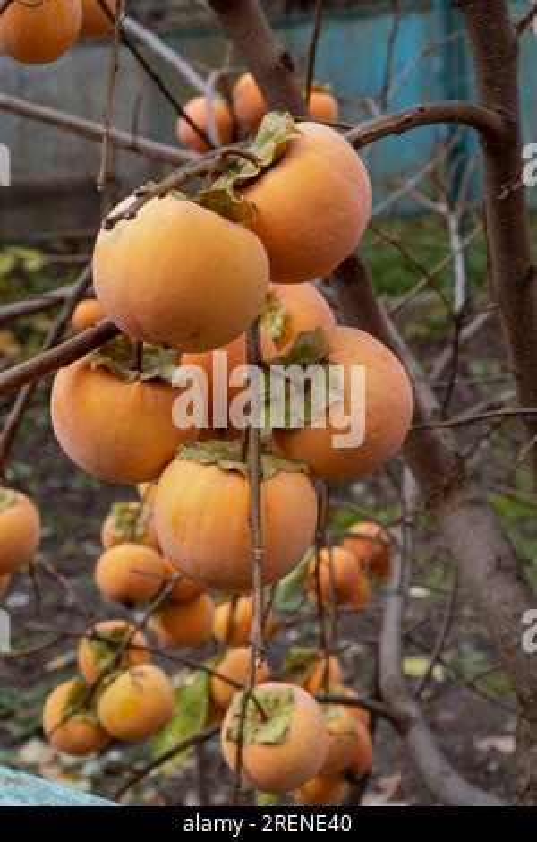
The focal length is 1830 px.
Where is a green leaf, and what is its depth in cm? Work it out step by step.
Pixel: (185, 719)
Edges: (161, 769), (204, 672)
Size in the image = √((204 − 161)² + (769 − 672)²) = 106 px
Physical size ≈ 8.3 cm
Distance = focal length × physical size / size in the image = 1830 × 8.3 / 106 = 143.3 cm
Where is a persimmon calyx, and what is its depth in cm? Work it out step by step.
Pixel: (235, 457)
Edges: (179, 448), (306, 470)
Size in the image = √((306 − 179)² + (470 − 448)²) = 129 px
Physical size ≈ 5.5 cm
Distance = focal length × physical size / size in the image = 1830 × 5.5 / 129 = 78.0 cm
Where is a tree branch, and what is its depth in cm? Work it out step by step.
Pixel: (428, 119)
Edges: (346, 133), (498, 115)
Size in the image = √((498 − 346)² + (133 − 115)²) = 153 px
Physical size ≈ 7.5 cm
Distance = focal length × physical size / size in the image = 1830 × 7.5 / 153 = 89.7 cm
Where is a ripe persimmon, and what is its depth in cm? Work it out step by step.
Pixel: (179, 274)
Edges: (93, 257), (265, 292)
Size in the image = √((265 − 93)² + (292 − 257)²) = 176 px
Physical size ≈ 7.0 cm
Distance = focal length × physical size / size in the image = 1830 × 7.0 / 176 = 72.8 cm
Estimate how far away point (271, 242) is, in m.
0.761
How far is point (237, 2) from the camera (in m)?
1.034
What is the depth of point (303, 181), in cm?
75.7
